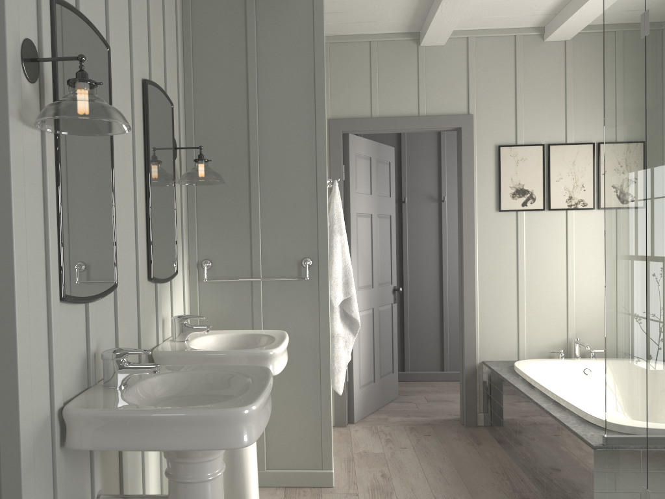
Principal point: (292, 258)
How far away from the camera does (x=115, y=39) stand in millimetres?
2076

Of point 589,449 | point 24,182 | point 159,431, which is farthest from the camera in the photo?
point 589,449

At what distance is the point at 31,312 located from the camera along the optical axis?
1.44 m

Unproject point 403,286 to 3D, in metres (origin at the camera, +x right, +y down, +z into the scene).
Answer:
(1.04, 0.27, 5.37)

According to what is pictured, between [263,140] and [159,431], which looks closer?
[159,431]

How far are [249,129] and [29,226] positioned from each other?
5.89 feet

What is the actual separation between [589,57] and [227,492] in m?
3.66

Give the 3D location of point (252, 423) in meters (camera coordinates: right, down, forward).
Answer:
(-0.11, 0.45, 1.55)

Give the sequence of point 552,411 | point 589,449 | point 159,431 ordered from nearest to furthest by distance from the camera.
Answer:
point 159,431 → point 589,449 → point 552,411

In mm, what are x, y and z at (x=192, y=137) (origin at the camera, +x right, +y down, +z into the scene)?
(-537, -652, 3094)

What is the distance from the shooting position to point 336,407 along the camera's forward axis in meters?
4.11

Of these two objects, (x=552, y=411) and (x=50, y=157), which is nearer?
(x=50, y=157)

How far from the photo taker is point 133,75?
2.23 meters

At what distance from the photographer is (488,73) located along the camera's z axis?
4002 mm

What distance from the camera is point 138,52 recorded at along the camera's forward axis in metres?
2.33

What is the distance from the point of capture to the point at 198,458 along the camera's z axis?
5.57ft

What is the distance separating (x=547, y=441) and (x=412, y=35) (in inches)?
109

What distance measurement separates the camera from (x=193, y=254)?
311 centimetres

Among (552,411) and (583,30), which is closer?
(552,411)

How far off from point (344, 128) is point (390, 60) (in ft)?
1.90

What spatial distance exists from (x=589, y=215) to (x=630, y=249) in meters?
2.01

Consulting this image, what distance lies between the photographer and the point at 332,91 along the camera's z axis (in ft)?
13.3

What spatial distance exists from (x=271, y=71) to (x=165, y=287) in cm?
130
